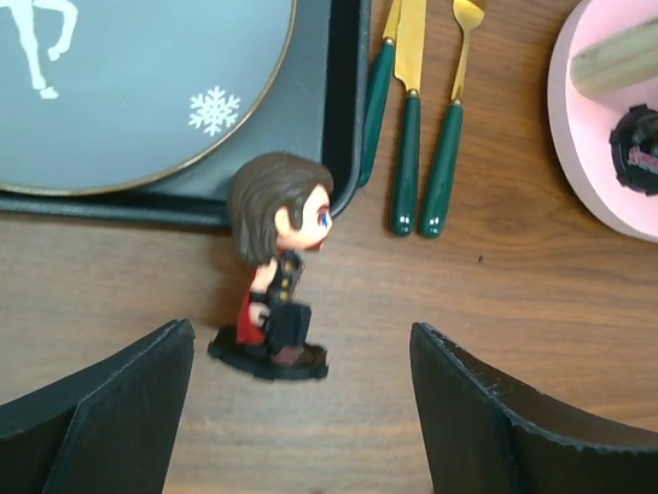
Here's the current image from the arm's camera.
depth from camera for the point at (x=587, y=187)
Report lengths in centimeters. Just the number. 29.7
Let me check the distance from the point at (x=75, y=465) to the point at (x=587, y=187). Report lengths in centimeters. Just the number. 31.1
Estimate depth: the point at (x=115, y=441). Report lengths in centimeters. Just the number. 9.0
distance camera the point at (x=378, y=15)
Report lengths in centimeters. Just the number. 27.5
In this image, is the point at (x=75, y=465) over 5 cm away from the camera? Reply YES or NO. YES.
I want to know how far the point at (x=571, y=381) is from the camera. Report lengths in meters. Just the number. 0.324
